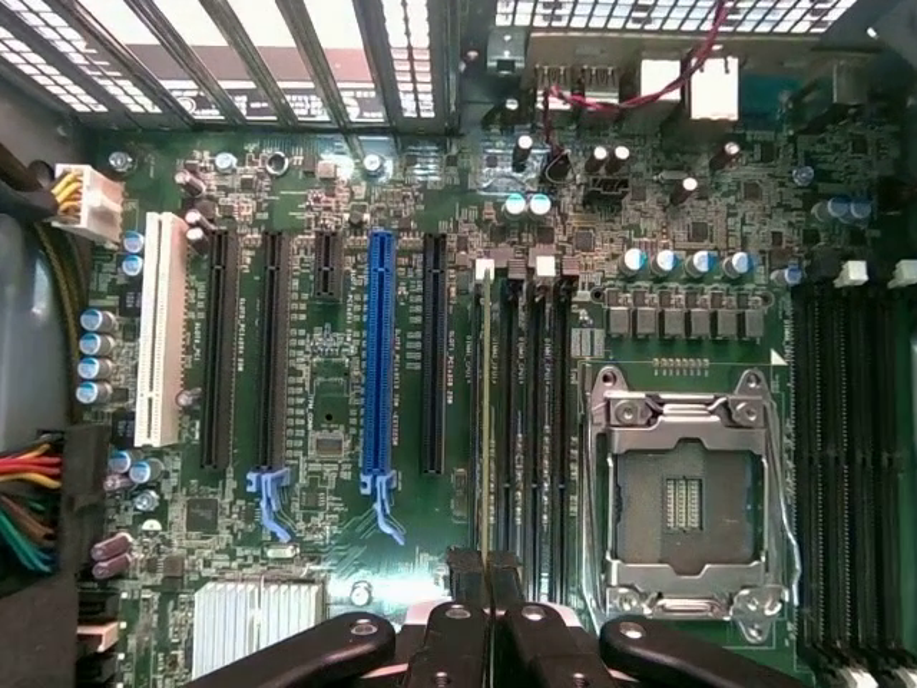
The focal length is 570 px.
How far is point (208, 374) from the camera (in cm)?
20.7
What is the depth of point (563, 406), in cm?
21.5
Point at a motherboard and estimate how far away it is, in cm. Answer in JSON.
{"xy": [546, 436], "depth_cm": 21.4}
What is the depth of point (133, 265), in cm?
21.1
